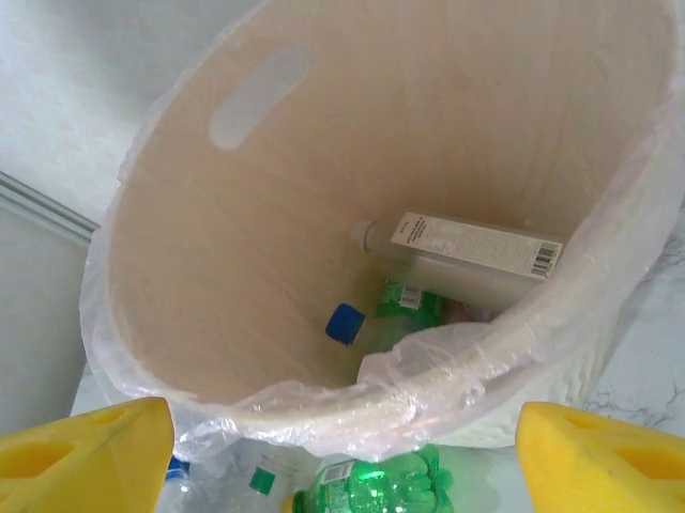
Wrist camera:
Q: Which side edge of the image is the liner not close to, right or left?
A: left
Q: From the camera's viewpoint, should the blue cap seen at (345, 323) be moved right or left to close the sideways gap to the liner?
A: right
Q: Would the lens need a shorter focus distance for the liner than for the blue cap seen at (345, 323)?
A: yes
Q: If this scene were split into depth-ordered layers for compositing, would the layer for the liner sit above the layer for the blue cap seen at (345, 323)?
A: yes
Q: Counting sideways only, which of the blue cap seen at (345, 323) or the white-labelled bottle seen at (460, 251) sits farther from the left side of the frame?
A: the white-labelled bottle
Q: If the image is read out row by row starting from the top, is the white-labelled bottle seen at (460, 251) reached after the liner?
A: no
